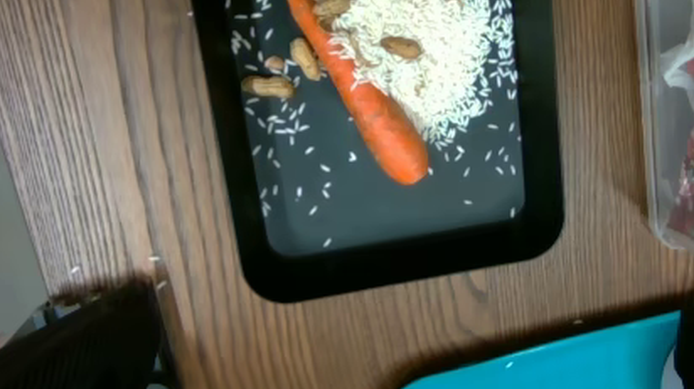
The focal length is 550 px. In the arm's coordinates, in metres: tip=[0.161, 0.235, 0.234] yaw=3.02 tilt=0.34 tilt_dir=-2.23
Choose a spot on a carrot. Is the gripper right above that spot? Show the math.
Carrot: pixel (393, 140)
Going straight down, the gripper lands at: (346, 114)
Offset right in the image: about 0.025 m
Offset up in the image: about -0.012 m
Image right, in the arm's axes = (cos(yaw), sin(yaw)) = (cos(3.02), sin(3.02)) = (-0.993, 0.121)
Image up, in the arm's axes = (-sin(yaw), cos(yaw)) = (-0.121, -0.993)
Move = offset right * image right + offset up * image up = 0.025 * (-0.993, 0.121) + (-0.012) * (-0.121, -0.993) = (-0.023, 0.015) m
Target = tip + move = (0.161, 0.235) + (-0.023, 0.015) = (0.138, 0.250) m
Length of the move = sqrt((-0.023)^2 + 0.015^2) = 0.027 m
Lined up (within 0.02 m)? 0.027 >= 0.02, so no
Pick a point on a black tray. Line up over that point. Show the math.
Black tray: pixel (389, 233)
Going straight down, the gripper lands at: (346, 114)
Offset right in the image: about 0.026 m
Offset up in the image: about -0.076 m
Image right, in the arm's axes = (cos(yaw), sin(yaw)) = (cos(3.02), sin(3.02)) = (-0.993, 0.121)
Image up, in the arm's axes = (-sin(yaw), cos(yaw)) = (-0.121, -0.993)
Move = offset right * image right + offset up * image up = 0.026 * (-0.993, 0.121) + (-0.076) * (-0.121, -0.993) = (-0.017, 0.079) m
Target = tip + move = (0.161, 0.235) + (-0.017, 0.079) = (0.144, 0.314) m
Length of the move = sqrt((-0.017)^2 + 0.079^2) = 0.081 m
Already lined up (within 0.02 m)? 0.081 >= 0.02, so no
